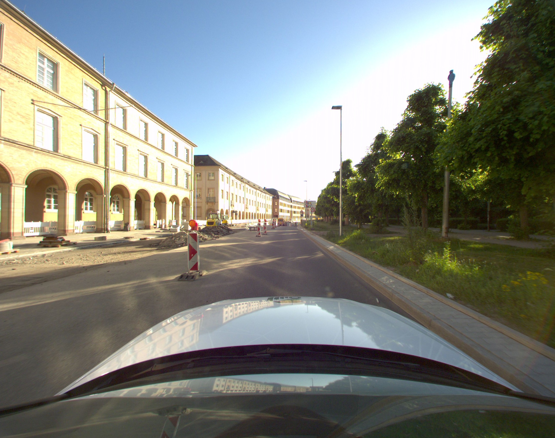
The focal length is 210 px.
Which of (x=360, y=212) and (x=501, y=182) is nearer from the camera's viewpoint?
(x=501, y=182)

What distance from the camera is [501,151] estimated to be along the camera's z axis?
6.85 meters

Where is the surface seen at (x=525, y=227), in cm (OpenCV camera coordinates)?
(1632, 63, 1390)

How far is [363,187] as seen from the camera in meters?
20.5

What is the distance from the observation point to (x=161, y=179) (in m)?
27.2

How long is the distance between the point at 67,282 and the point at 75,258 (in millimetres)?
5711

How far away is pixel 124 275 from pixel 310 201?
27.0m

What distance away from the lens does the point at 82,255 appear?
32.4 ft

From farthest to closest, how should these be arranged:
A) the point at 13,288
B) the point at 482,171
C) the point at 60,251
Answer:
the point at 60,251
the point at 482,171
the point at 13,288

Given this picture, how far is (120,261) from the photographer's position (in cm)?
851

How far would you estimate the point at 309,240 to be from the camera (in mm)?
15214

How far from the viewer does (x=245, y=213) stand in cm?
6807

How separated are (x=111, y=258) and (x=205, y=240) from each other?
6076 millimetres

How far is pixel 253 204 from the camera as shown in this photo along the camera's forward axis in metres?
77.6

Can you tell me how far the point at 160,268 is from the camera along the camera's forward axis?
6559 mm

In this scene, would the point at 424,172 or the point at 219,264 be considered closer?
the point at 219,264

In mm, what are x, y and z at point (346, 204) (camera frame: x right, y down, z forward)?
(8742, -1696, 27695)

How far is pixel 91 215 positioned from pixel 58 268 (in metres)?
17.6

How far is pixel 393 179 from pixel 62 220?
24.4m

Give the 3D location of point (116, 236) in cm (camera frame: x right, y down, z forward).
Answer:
(-1375, 151, 1731)

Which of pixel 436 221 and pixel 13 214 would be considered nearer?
pixel 13 214

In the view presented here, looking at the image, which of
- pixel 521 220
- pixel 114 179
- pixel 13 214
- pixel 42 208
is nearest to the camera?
pixel 13 214

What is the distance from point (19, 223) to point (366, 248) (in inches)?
793
